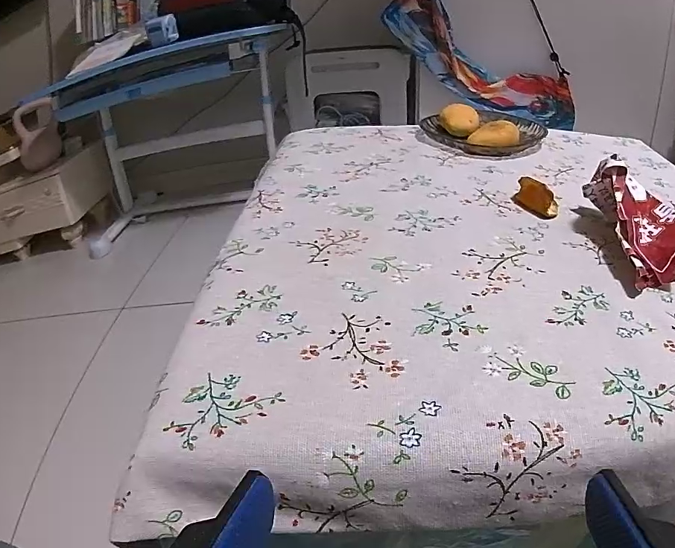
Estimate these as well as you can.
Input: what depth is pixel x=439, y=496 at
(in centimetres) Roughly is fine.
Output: 17 centimetres
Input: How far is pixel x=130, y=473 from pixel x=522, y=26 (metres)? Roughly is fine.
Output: 1.39 metres
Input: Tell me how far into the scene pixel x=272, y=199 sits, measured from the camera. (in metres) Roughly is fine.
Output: 0.41 metres
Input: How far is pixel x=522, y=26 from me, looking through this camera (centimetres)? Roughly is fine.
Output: 113 centimetres
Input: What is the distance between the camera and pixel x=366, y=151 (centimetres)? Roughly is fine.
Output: 50 centimetres
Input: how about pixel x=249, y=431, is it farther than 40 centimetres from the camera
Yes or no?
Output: no
